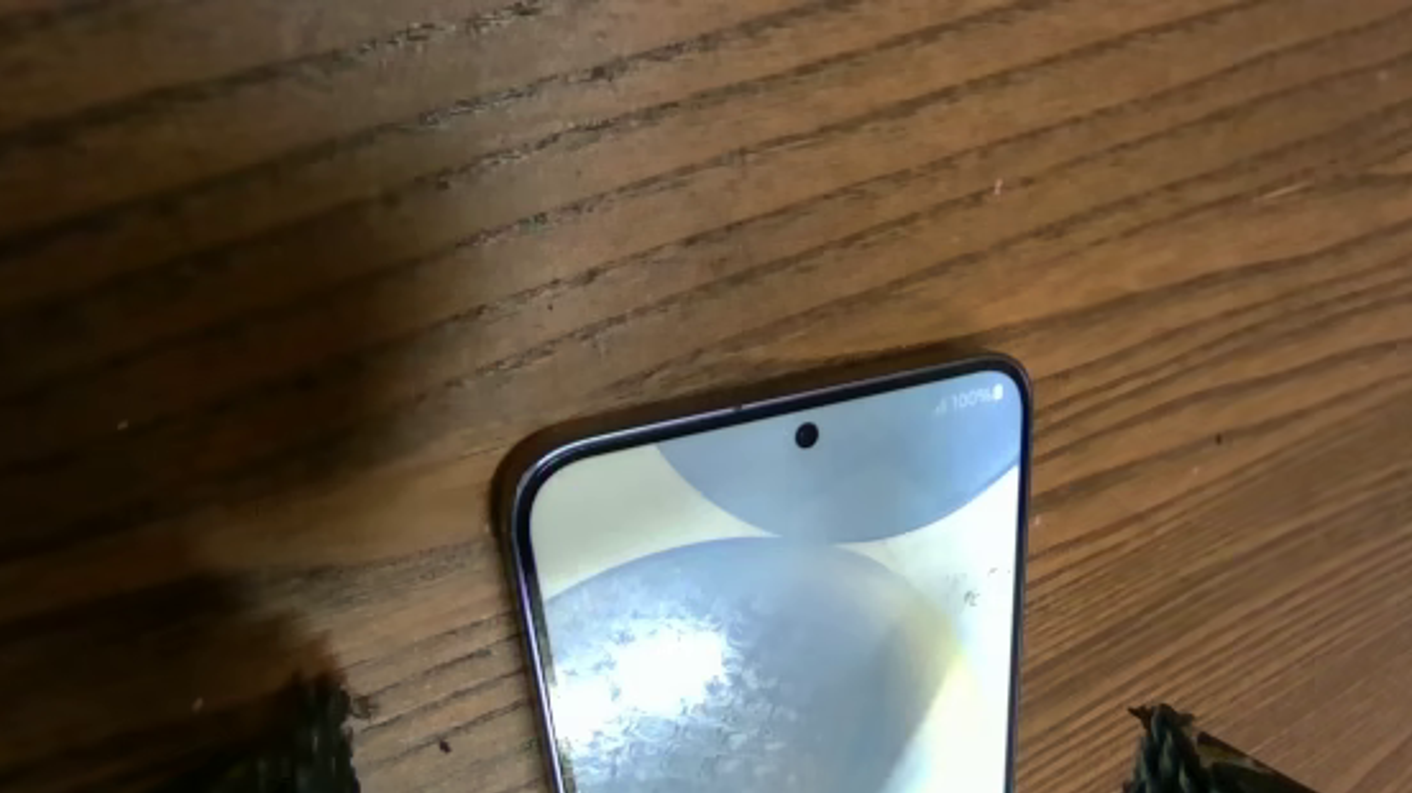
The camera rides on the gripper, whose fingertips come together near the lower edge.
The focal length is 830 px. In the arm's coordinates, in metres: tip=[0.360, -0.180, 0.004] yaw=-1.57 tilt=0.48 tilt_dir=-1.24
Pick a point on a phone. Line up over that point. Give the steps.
Phone: pixel (768, 548)
Going straight down, the gripper lands at: (683, 685)
Gap right in the image ≈ 0.012 m
Gap up in the image ≈ 0.018 m
Image right, in the arm's axes = (cos(yaw), sin(yaw)) = (cos(-1.57), sin(-1.57)) = (0.001, -1.000)
Image up, in the arm's axes = (-sin(yaw), cos(yaw)) = (1.000, 0.001)
Move = gap right · image right + gap up · image up = 0.012 · (0.001, -1.000) + 0.018 · (1.000, 0.001) = (0.018, -0.012) m
New position = tip + move = (0.360, -0.180) + (0.018, -0.012) = (0.378, -0.192) m
Distance to move = √(0.018² + (-0.012)²) = 0.022 m
Lined up before the move (within 0.02 m)? 0.022 ≥ 0.02, so no
